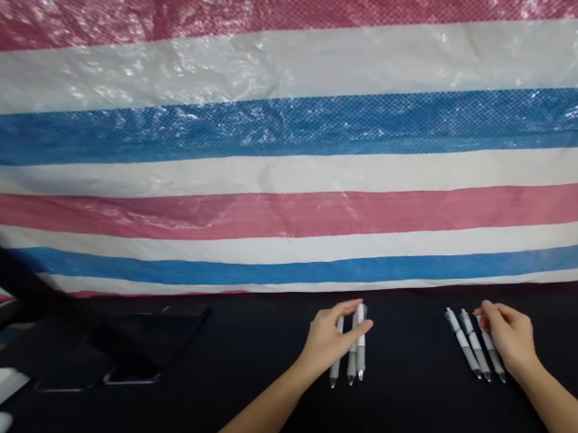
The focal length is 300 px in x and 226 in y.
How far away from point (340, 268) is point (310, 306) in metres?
0.179

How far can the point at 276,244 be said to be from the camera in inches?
15.85

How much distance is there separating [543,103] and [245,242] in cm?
37.5

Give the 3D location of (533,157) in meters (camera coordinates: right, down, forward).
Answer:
(0.255, -0.087, 0.273)

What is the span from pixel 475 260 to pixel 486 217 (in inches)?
3.63

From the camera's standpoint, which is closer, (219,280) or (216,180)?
(216,180)

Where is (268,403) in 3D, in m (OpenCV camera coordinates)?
(-0.024, 0.254, 0.290)

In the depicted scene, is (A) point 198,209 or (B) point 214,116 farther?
(A) point 198,209

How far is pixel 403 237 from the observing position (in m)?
0.364

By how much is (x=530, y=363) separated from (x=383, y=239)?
0.267m

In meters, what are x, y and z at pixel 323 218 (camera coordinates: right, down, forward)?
(0.043, 0.003, 0.371)

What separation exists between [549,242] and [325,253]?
32.0cm

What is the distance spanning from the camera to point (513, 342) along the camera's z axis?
0.930 ft

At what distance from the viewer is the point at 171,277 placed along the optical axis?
51.4 centimetres

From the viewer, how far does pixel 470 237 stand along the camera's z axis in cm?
34.6

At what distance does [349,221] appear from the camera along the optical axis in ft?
1.206

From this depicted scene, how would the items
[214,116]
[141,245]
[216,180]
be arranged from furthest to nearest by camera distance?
1. [141,245]
2. [216,180]
3. [214,116]

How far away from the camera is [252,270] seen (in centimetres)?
45.6

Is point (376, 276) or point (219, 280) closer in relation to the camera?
point (376, 276)

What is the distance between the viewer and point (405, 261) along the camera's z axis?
38.8 cm

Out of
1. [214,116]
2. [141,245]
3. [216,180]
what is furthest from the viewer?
[141,245]

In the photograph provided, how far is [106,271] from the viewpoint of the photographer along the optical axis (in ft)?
1.835

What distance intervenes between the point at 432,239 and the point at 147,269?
428mm
